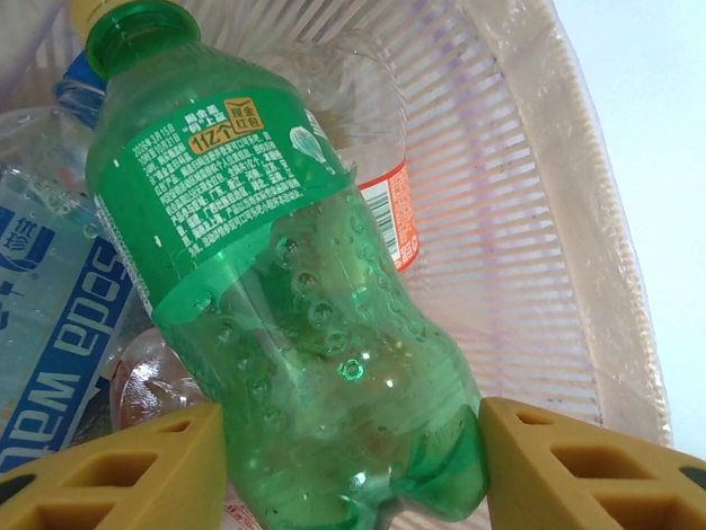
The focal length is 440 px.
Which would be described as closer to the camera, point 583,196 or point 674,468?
point 674,468

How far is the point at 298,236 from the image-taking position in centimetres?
8.8

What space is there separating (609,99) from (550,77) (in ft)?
0.880

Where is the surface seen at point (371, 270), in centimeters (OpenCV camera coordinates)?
(0.4, 0.1, 9.4)

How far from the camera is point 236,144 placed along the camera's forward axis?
0.090 meters

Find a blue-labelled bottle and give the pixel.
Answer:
[41, 319]

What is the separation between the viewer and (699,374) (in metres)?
0.487

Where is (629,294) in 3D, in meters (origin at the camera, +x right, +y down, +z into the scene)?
(0.092, 0.010, 0.147)

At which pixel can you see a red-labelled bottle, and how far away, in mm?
(402, 218), 171 mm

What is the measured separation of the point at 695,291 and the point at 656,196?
0.115 meters

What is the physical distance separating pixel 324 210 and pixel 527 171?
99mm

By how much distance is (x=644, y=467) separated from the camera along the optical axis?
6.5 cm

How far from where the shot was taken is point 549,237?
0.162m

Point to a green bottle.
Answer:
(294, 319)

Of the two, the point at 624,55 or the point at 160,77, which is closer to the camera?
the point at 160,77

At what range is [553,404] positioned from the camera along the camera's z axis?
178 mm

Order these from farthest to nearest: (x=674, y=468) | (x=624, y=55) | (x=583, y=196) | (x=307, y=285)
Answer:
1. (x=624, y=55)
2. (x=583, y=196)
3. (x=307, y=285)
4. (x=674, y=468)

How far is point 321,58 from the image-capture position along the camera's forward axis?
5.91 inches

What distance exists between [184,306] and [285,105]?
0.159 feet

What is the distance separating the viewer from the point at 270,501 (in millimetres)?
85
